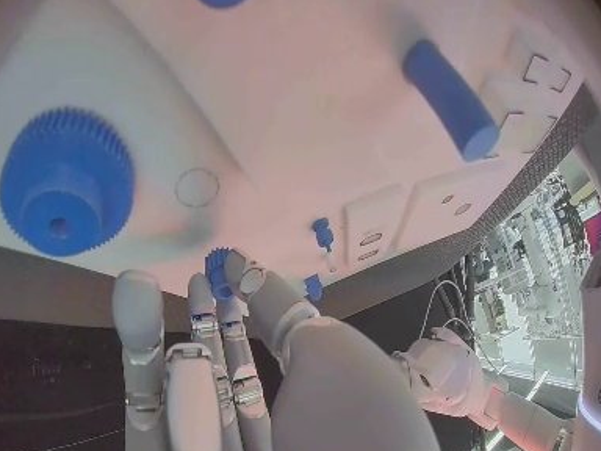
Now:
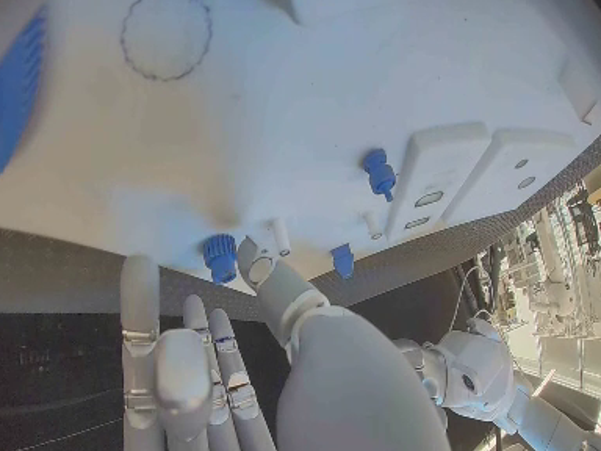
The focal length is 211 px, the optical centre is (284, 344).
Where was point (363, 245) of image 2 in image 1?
[327, 275]
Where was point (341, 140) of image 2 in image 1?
[295, 218]
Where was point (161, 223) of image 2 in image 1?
[185, 270]
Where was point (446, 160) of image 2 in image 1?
[374, 214]
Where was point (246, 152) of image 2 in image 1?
[237, 233]
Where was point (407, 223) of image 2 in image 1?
[360, 256]
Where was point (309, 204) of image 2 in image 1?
[280, 254]
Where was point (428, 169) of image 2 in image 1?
[361, 223]
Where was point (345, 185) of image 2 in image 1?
[303, 240]
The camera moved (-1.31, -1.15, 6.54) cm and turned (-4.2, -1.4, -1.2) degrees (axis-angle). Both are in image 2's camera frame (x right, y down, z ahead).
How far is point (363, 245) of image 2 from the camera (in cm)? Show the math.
Same point in image 1: (327, 275)
Lens distortion: too large to triangulate
Estimated depth ≈ 21.3 cm
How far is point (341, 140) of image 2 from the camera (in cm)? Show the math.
Same point in image 1: (295, 218)
Lens distortion: too large to triangulate
Estimated depth ≈ 7.8 cm
